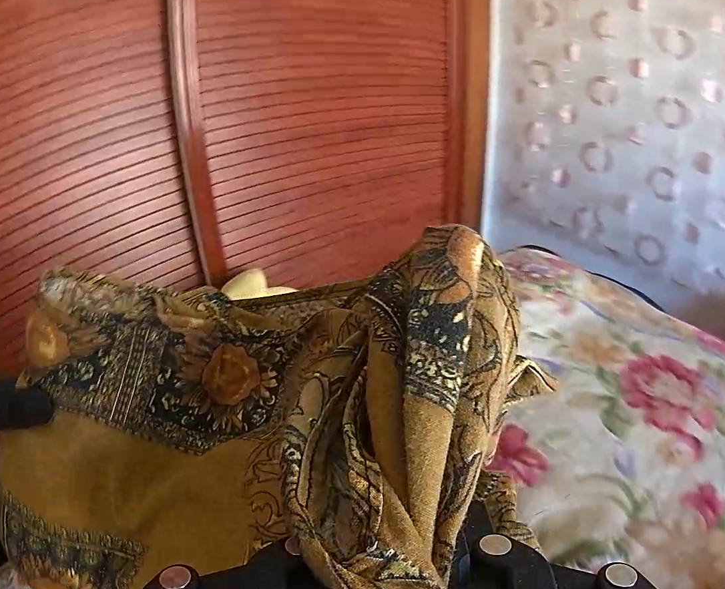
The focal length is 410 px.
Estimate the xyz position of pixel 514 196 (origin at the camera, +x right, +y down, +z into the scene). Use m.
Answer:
(0.743, -0.510, 1.930)

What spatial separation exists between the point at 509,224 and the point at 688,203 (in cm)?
93.3

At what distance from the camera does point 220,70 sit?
0.59 metres

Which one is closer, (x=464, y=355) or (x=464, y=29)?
(x=464, y=355)

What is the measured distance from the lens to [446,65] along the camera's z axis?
899 mm

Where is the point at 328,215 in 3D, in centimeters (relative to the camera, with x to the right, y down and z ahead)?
(-7.2, -16.5, 84.5)

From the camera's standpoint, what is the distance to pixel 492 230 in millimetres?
2104

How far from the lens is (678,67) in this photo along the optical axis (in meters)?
1.07

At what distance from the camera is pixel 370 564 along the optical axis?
0.07 metres

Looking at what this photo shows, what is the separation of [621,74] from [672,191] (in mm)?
533

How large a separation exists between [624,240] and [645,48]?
0.88 metres

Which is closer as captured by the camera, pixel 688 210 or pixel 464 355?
pixel 464 355

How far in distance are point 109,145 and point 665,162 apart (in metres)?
1.79

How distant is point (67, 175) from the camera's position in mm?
506

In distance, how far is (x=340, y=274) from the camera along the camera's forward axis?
0.92 m

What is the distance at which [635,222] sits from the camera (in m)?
1.47

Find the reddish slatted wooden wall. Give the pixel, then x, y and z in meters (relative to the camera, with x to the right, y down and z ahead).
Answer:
(133, 107), at (-0.370, -0.315, 0.543)

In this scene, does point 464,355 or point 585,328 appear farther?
point 585,328
